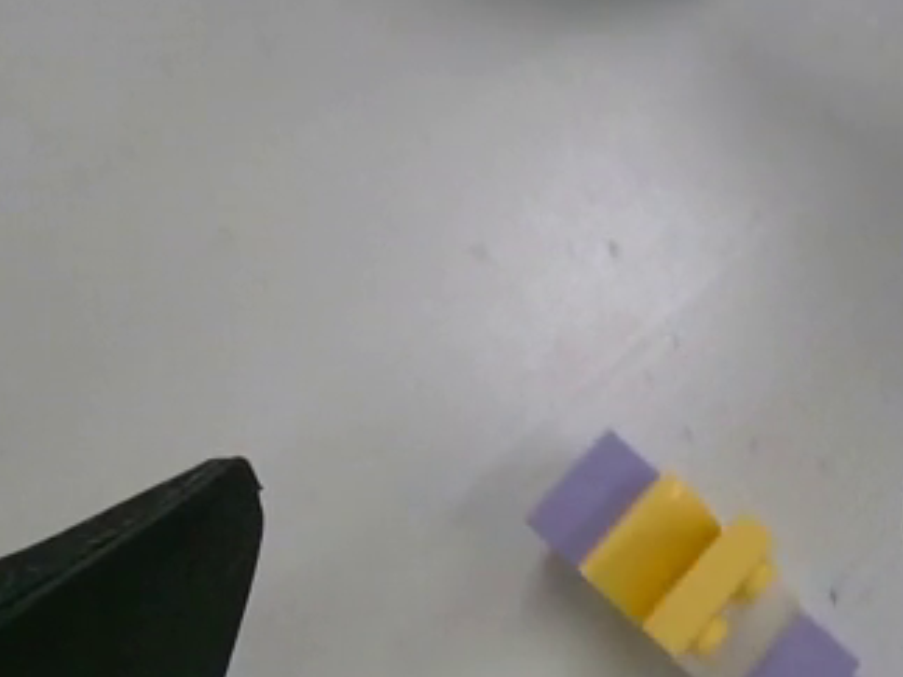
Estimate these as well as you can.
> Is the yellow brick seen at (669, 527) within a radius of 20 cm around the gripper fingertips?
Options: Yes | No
Yes
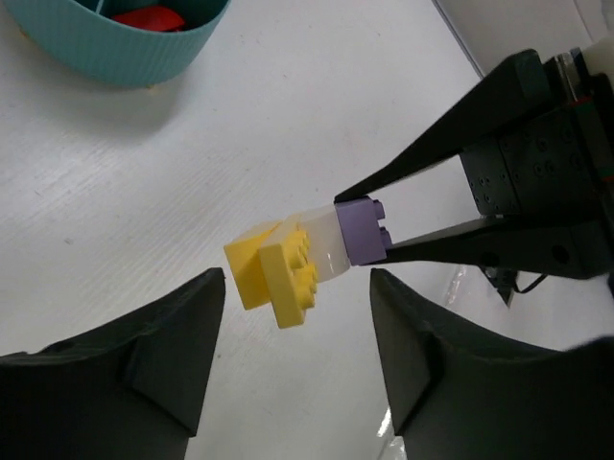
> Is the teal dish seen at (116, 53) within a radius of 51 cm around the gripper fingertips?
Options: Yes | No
Yes
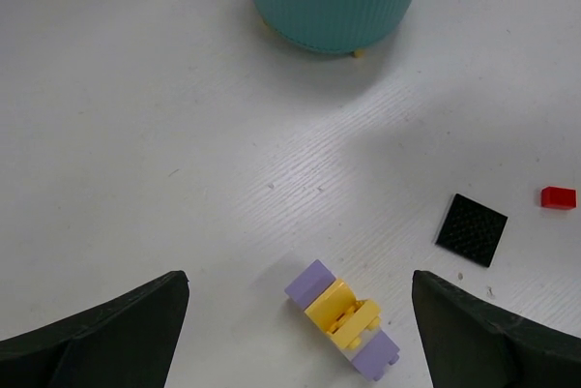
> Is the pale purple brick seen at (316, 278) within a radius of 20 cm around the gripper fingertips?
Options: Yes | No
Yes
